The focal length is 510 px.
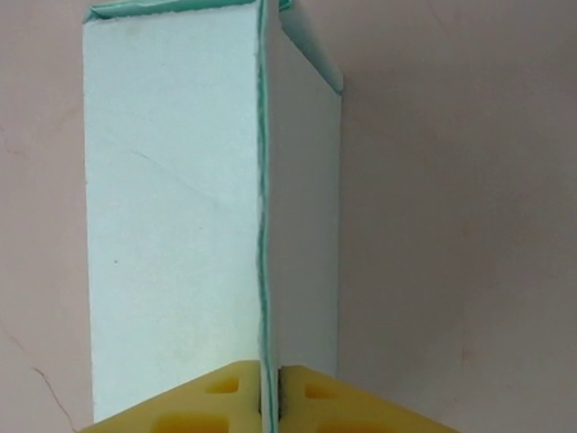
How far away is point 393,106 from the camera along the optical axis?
18.3cm

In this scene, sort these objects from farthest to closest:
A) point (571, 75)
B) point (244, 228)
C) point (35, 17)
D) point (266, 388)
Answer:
point (35, 17) > point (571, 75) > point (244, 228) > point (266, 388)

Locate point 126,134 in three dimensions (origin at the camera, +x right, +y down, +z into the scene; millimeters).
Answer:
(-31, -16, 96)

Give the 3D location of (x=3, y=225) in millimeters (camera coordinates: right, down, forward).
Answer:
(-141, 4, 242)

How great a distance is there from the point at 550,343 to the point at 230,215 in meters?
0.137

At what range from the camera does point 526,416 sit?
180mm

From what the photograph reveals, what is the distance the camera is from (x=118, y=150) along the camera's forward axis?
0.319 ft

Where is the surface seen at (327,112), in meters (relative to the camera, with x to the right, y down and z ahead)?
(0.012, -0.033, 0.161)

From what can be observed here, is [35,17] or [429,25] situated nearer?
[429,25]

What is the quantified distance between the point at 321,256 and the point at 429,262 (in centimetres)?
4.8

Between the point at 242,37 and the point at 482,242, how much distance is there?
0.125 m

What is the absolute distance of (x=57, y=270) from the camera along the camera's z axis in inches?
9.24

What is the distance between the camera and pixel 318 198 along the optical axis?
0.147 m

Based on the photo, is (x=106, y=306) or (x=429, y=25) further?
(x=429, y=25)

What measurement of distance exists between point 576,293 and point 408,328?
0.057 meters

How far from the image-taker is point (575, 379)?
174 millimetres

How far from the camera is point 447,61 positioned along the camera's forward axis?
17.6 centimetres

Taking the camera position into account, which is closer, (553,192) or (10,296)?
(553,192)

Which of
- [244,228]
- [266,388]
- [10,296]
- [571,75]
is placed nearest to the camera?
[266,388]

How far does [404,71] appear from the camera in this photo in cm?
18.1

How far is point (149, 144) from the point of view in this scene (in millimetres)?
95

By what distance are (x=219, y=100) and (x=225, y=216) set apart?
2.1cm

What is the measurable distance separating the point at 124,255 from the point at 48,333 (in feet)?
0.560
